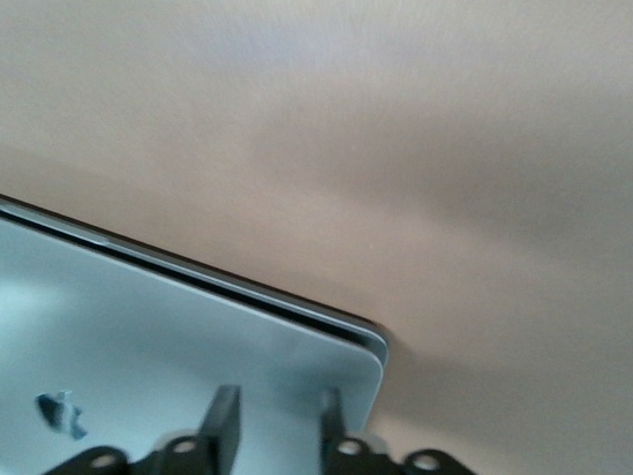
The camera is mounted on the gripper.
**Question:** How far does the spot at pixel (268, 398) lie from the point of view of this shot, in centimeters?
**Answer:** Roughly 19.0 cm

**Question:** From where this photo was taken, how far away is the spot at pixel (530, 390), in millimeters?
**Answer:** Roughly 168 mm

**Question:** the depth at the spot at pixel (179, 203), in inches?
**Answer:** Roughly 6.9 in

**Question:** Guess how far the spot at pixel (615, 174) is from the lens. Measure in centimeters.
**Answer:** Roughly 13.5 cm

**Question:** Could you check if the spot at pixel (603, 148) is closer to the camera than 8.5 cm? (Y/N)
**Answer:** N

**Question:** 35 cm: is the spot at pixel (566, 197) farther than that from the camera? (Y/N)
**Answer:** N

